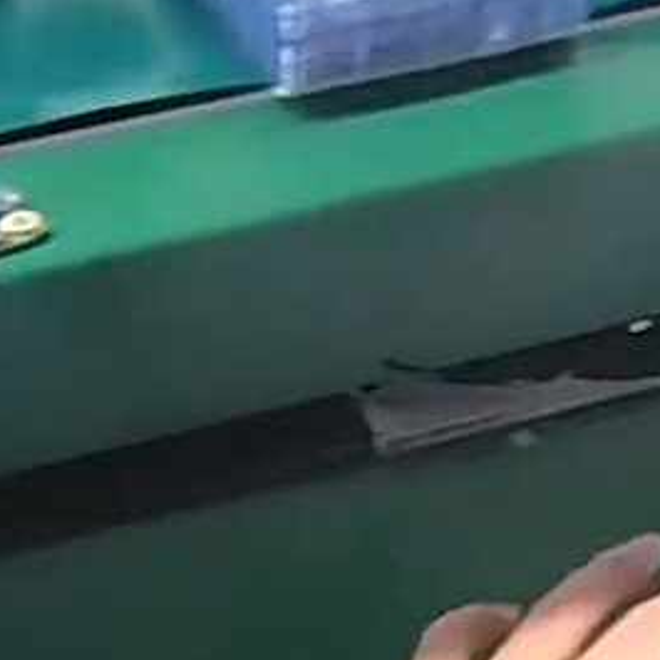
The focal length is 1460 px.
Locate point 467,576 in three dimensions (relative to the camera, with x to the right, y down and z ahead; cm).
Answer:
(6.3, 11.3, 66.9)

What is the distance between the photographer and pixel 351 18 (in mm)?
911

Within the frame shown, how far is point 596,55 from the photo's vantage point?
1050 mm

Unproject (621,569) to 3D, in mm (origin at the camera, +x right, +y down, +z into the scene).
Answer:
(95, 79, 485)

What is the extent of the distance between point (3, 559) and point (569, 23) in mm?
522

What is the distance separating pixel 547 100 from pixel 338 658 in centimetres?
51.6

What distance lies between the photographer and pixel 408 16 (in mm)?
913

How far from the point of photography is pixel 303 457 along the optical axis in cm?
68.1

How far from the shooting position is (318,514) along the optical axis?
67.5cm

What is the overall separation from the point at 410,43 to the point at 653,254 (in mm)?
285

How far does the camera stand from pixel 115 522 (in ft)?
2.231

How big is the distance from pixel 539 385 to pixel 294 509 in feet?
0.426

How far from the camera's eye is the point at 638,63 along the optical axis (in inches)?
41.01

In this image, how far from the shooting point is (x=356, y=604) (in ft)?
2.188

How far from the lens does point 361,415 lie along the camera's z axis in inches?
26.78

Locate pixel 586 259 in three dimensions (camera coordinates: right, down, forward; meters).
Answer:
(0.187, -0.051, 1.095)
